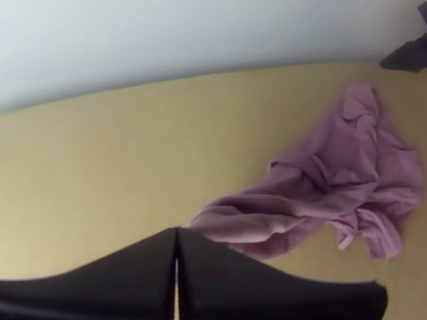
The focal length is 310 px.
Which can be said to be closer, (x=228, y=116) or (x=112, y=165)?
(x=112, y=165)

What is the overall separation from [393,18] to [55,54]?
3.048ft

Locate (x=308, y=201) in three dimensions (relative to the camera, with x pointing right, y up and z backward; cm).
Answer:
(13.3, -5.7, -41.4)

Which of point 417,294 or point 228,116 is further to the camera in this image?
point 228,116

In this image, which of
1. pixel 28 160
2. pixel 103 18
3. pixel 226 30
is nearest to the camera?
pixel 28 160

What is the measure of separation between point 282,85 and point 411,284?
1.460ft

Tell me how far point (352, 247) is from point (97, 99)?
500 mm

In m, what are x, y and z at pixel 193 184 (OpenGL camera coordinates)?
(-0.029, -0.035, -0.442)

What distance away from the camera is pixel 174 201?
0.421m

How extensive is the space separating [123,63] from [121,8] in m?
0.131

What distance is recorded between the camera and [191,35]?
632 millimetres

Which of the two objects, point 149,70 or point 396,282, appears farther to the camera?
point 149,70

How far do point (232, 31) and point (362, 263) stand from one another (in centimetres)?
53.5

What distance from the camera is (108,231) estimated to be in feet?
1.251

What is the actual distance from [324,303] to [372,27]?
944 millimetres

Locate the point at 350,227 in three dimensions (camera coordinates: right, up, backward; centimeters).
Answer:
(20.1, -9.7, -41.2)

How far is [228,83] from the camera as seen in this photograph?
598 mm

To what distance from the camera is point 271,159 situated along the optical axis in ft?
1.586

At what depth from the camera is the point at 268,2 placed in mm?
621

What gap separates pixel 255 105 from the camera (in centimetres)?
56.3

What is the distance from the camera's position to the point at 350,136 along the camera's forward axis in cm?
53.3

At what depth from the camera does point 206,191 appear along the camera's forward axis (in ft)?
1.428

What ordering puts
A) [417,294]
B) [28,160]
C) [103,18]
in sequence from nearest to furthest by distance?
[417,294] < [28,160] < [103,18]
